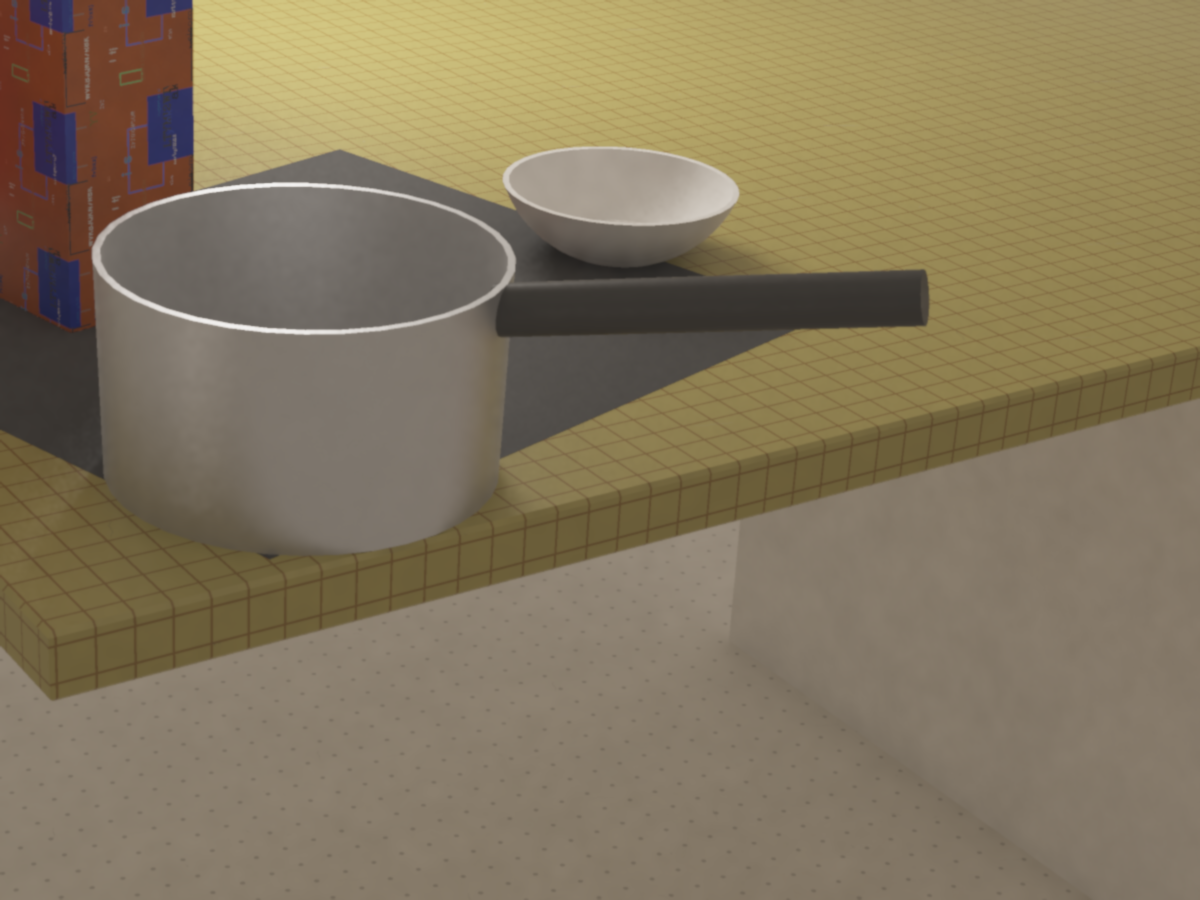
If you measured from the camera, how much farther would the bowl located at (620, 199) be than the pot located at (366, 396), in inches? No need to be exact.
15 inches
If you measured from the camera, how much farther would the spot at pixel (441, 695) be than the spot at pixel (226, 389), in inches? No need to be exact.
61 inches
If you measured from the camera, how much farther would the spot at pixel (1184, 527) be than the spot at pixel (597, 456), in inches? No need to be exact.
39 inches
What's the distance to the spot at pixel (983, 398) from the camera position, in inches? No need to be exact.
47 inches
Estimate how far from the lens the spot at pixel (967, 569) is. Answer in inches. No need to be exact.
92 inches
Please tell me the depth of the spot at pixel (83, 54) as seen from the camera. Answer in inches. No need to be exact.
45 inches
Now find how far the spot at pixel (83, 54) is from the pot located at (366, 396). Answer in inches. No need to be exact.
10 inches
